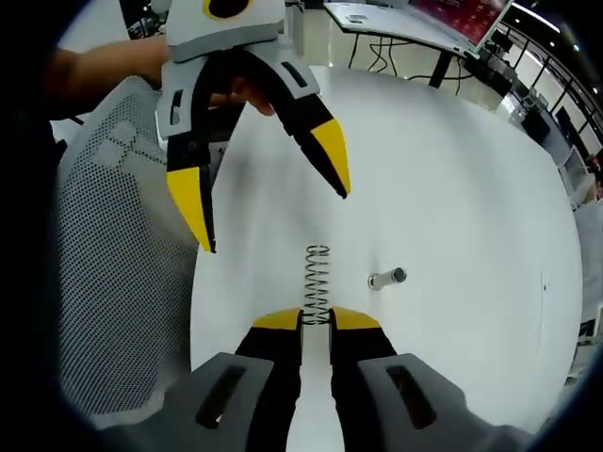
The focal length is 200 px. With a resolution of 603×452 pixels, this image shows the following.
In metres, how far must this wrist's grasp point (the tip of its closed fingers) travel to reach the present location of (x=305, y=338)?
0.059

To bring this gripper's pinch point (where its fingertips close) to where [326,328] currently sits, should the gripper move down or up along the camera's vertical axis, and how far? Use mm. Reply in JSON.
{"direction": "down", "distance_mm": 36}

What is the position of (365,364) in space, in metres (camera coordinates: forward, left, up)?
(0.052, -0.018, -0.047)

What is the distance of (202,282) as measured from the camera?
0.183m

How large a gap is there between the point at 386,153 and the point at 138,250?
324 mm

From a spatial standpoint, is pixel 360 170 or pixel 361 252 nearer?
pixel 361 252

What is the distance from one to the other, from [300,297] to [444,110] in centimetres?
44.0

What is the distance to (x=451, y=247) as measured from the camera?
19.3 centimetres

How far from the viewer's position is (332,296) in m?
0.178

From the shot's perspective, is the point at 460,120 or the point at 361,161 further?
the point at 460,120

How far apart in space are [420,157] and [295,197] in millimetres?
187

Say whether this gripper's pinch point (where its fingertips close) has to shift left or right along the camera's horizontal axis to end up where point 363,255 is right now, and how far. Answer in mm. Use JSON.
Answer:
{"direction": "right", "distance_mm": 50}

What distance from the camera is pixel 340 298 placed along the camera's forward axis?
0.581 feet

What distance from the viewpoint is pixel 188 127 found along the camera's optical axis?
0.289 feet

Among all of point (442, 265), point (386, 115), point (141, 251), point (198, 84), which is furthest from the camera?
point (386, 115)

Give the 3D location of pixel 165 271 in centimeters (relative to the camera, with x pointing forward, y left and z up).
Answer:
(18.4, 16.7, -5.7)

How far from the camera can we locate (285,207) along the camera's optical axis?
0.699 feet

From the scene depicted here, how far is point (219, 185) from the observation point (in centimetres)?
22.6

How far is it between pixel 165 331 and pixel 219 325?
0.275 feet

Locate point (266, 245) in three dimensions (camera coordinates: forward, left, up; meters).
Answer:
(0.198, 0.043, -0.023)

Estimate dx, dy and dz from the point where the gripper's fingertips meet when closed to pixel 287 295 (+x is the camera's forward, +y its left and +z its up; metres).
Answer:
(0.053, 0.024, -0.006)

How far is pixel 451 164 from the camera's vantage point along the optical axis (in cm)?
24.1

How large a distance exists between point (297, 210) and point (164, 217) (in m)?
0.157

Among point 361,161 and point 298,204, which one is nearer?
point 298,204

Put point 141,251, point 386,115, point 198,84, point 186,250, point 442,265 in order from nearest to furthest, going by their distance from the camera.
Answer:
point 198,84 → point 141,251 → point 442,265 → point 186,250 → point 386,115

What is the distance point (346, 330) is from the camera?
80mm

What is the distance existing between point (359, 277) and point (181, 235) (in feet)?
0.685
